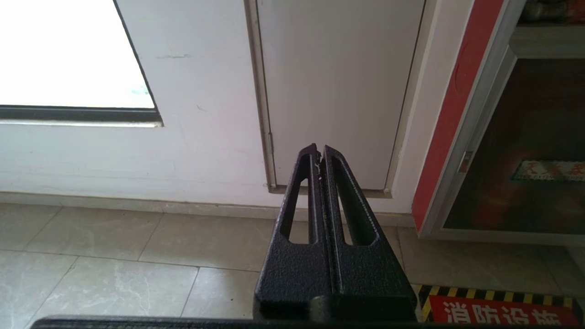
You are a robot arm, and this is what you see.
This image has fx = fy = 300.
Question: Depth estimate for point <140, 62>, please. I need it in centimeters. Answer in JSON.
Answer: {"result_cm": 104.7}

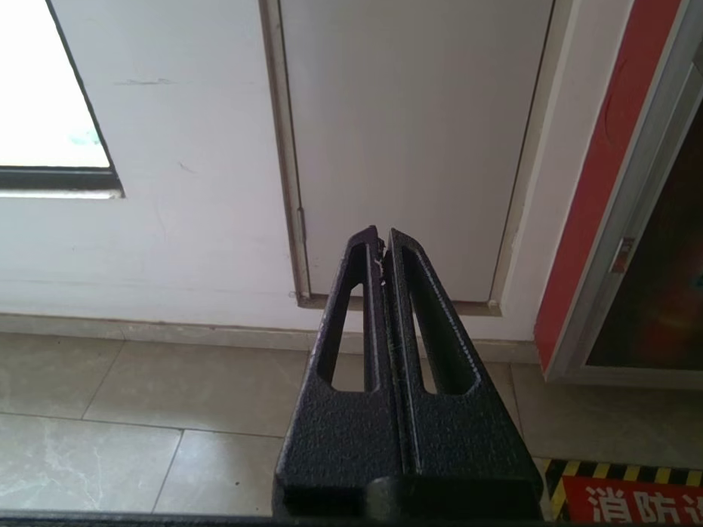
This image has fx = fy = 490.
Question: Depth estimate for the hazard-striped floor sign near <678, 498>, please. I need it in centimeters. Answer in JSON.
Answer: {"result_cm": 115.6}

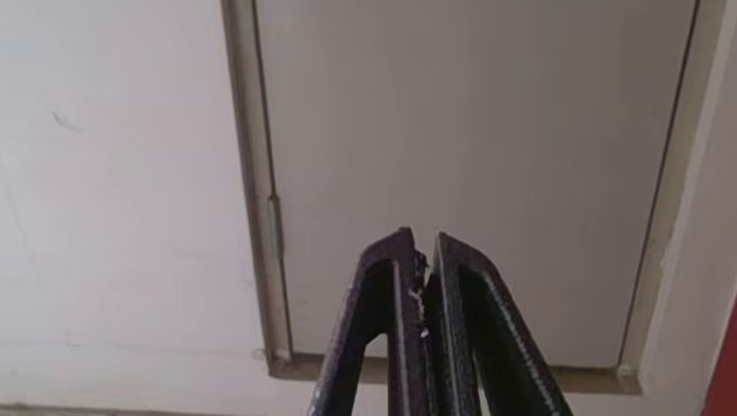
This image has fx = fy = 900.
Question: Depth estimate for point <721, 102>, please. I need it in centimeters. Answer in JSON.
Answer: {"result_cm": 105.9}

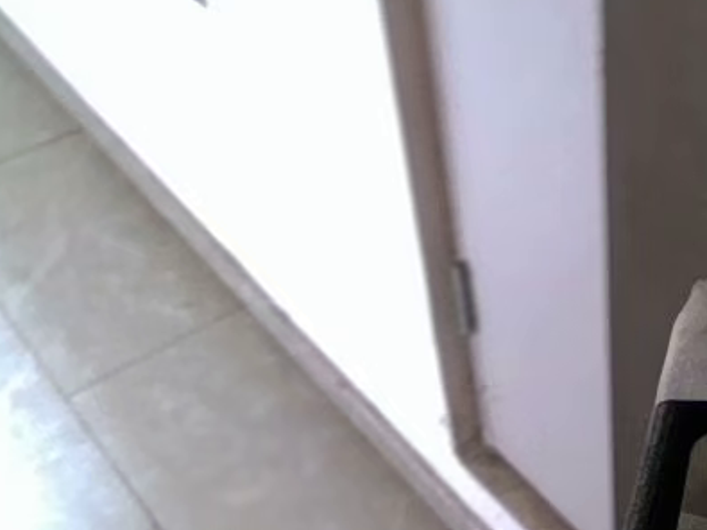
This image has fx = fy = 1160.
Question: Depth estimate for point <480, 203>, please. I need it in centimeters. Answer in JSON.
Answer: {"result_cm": 109.5}

